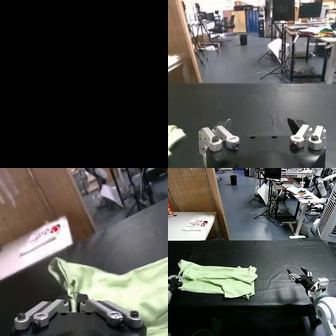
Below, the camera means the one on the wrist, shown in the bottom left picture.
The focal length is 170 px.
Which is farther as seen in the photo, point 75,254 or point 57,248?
point 57,248

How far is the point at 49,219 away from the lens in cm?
135.3

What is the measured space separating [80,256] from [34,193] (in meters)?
0.943

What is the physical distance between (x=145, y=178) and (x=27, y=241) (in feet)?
5.930

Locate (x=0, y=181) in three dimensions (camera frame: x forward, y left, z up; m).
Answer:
(1.154, 0.590, 0.499)

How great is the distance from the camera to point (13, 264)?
0.735 m

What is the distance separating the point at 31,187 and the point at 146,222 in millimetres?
997

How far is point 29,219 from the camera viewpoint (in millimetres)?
1304

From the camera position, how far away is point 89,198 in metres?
5.296

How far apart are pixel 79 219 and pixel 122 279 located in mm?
841

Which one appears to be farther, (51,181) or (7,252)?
(51,181)

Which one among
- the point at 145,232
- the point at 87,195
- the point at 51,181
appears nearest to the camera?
the point at 145,232

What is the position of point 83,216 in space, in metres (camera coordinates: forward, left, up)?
(1.057, 0.009, 0.215)

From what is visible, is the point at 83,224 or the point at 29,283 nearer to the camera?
the point at 29,283

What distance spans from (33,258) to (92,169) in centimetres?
322.4

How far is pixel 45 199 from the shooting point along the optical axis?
130.4 centimetres

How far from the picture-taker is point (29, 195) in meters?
1.247

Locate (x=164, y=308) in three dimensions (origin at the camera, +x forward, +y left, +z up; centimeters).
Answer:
(26.6, -12.0, -8.5)

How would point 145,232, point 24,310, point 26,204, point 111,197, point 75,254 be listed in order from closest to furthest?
1. point 24,310
2. point 145,232
3. point 75,254
4. point 26,204
5. point 111,197

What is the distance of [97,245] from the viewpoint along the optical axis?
52.4 centimetres

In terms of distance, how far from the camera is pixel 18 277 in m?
0.581

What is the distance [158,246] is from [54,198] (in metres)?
0.958

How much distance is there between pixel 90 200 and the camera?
5.030 meters
